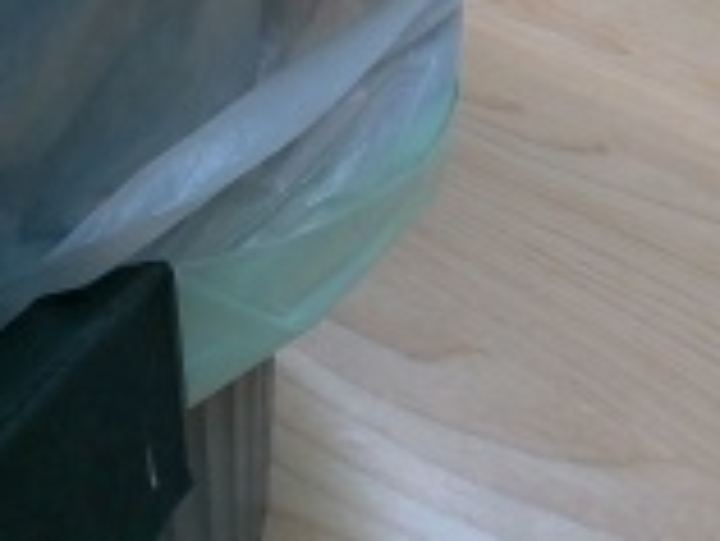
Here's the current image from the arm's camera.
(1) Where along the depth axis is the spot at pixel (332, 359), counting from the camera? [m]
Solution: 0.246 m
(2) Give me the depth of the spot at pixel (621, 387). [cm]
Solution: 24.0 cm
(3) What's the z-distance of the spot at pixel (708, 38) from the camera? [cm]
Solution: 35.9 cm
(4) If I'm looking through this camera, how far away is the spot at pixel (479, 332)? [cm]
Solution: 25.2 cm
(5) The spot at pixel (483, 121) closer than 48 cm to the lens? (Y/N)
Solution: Y
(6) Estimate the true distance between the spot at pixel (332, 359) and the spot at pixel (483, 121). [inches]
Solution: 4.3 in
